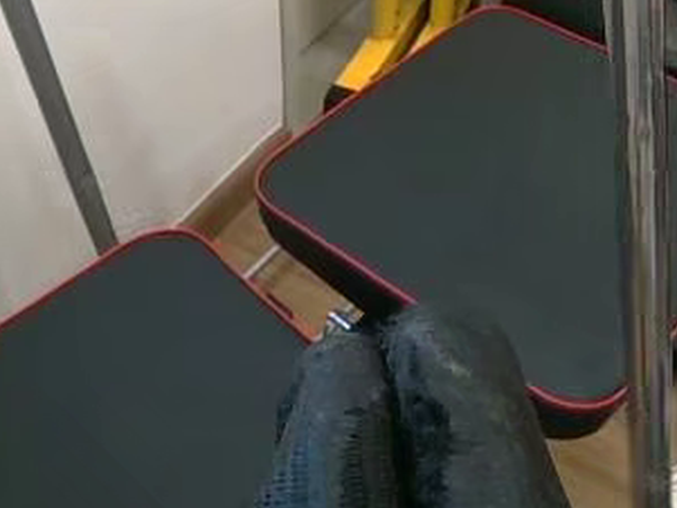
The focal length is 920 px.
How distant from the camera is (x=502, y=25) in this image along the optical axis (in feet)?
2.70

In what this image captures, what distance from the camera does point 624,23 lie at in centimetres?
26.3

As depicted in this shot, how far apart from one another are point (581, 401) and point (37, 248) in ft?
1.93

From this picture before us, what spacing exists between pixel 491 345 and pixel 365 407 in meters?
0.01

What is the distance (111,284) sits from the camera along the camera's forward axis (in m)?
0.54

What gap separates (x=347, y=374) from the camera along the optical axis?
86 millimetres

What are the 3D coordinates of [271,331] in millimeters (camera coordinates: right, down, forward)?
(-39, 44, 524)

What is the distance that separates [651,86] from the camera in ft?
0.90

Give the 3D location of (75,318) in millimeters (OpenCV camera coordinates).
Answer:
(-152, 37, 527)

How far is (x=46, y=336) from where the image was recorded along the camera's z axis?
1.704ft

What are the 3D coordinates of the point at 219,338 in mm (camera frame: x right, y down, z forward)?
(-68, 48, 519)

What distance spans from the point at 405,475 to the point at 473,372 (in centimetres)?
1.3

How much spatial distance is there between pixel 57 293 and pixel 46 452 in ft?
0.34

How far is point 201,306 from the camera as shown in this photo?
1.746ft

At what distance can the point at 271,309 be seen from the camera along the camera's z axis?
0.54 metres

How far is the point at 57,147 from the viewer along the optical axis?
2.542ft
